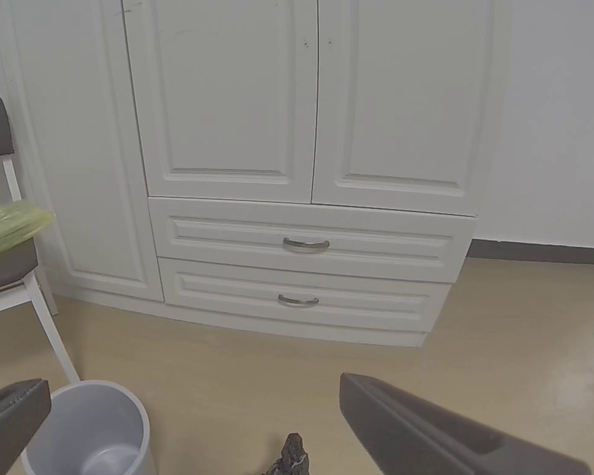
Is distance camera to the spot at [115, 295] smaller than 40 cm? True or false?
false

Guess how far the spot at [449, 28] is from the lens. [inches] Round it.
I'd say 22 in.

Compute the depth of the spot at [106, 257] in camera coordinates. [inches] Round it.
The depth is 33 in.

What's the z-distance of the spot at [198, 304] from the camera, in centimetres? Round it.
The camera is 91 cm from the spot at [198, 304].

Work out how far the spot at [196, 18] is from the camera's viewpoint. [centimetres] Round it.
53 cm, roughly.

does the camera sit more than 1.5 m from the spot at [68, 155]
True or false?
false

